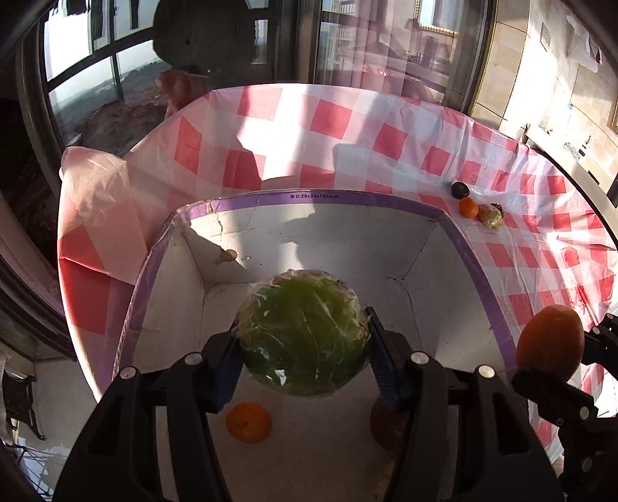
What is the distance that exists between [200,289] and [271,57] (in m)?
0.386

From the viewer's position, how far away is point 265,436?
15.8cm

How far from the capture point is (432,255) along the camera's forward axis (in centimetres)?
21.5

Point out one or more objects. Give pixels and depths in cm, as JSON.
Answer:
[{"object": "plastic-wrapped green fruit", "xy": [303, 336], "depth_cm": 8.0}, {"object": "purple-rimmed white box", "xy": [328, 196], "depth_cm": 19.5}]

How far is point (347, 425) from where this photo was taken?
0.588 feet

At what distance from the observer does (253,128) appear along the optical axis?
304mm

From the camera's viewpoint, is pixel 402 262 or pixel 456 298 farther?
pixel 402 262

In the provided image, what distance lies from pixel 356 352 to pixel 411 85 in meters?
0.733

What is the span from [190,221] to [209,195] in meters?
0.118

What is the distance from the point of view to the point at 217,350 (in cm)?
8.3

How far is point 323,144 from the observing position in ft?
1.134

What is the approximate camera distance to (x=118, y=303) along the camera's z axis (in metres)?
0.117

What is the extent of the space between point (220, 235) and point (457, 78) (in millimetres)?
768

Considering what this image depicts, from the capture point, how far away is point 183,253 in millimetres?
191

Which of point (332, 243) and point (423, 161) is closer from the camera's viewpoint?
point (332, 243)

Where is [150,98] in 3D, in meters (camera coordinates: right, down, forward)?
(-1.215, -1.206, 1.237)

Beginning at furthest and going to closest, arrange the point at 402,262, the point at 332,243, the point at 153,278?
the point at 402,262 > the point at 332,243 > the point at 153,278

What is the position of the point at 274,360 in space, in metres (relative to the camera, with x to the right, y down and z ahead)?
(-0.012, 0.038, 0.080)
